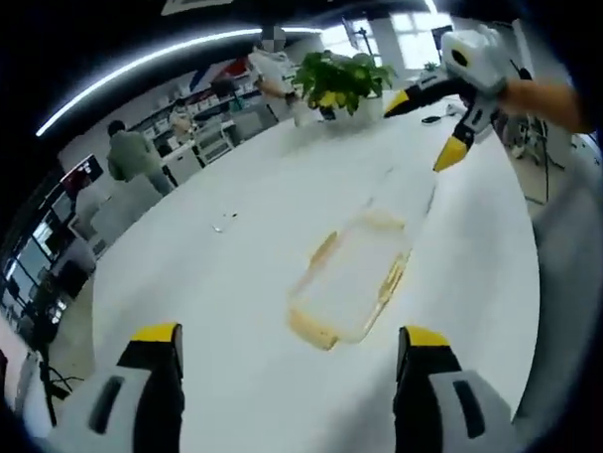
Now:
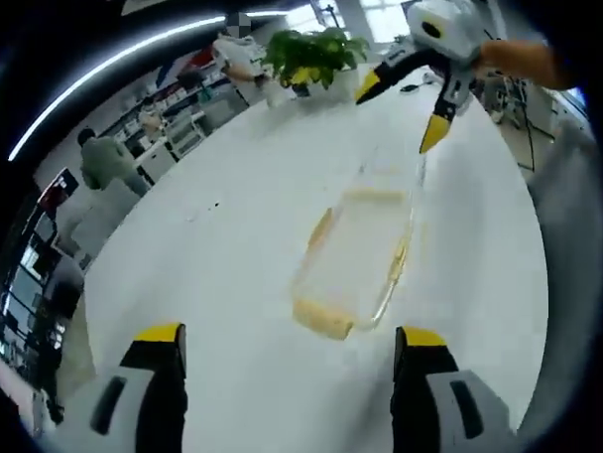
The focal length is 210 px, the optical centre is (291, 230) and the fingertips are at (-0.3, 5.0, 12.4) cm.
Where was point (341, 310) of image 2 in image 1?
[329, 324]
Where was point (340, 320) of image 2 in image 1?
[327, 333]
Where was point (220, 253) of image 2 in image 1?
[231, 260]
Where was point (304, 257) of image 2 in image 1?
[305, 274]
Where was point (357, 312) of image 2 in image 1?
[345, 327]
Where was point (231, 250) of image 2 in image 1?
[241, 259]
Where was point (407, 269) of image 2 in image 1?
[397, 294]
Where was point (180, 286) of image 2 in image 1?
[187, 285]
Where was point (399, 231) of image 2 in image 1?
[393, 259]
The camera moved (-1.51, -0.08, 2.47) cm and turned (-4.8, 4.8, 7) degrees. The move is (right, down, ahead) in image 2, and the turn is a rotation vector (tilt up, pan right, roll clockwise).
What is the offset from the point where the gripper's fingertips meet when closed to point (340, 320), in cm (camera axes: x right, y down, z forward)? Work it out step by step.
Same point in image 1: (327, 333)
Lens distortion: small
Corrected for the turn = (327, 333) rotated by (4.8, -4.8, -7) degrees = (319, 307)
Disparity in x = 319 - 340 = -21 px
Pixels from centre = 319 - 291 = 28 px
Depth = (focal length * move right - pixels from centre * move ahead) / disparity = (210 * (-1.51) - 28 * 2.47) / (-21) = (-317.1 - 69.16) / (-21) = -386.26 / (-21) = 18.4 cm
Right of the camera ~ 4.7 cm
Down from the camera ~ 8.6 cm
Offset = (right, down, depth) - fingertips = (4.7, 8.6, 18.4) - (-0.3, 5.0, 12.4) = (5.0, 3.6, 6.0) cm
Between the fingers? no
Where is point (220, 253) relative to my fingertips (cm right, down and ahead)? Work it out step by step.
Same point in image 1: (231, 260)
Lens distortion: small
Corrected for the turn = (231, 260) rotated by (4.8, -4.8, -7) degrees = (215, 251)
Disparity in x = 215 - 220 = -5 px, too small to triangulate
Depth ~ 32.3 cm
Right of the camera ~ -11.3 cm
Down from the camera ~ 3.8 cm
Offset = (right, down, depth) - fingertips = (-11.3, 3.8, 32.3) - (-0.3, 5.0, 12.4) = (-11.0, -1.2, 19.9) cm
Between the fingers? no
